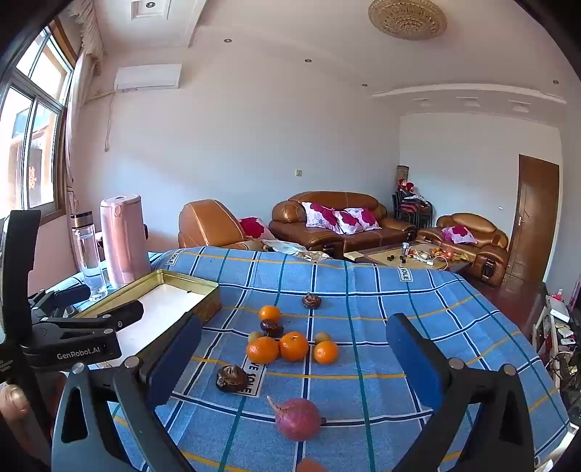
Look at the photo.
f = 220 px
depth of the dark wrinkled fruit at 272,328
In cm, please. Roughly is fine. 35 cm
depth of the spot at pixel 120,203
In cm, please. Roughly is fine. 39 cm
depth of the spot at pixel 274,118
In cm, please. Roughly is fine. 258 cm
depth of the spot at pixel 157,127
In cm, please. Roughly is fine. 188 cm
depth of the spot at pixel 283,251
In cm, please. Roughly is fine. 165 cm
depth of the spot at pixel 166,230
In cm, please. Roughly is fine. 232 cm
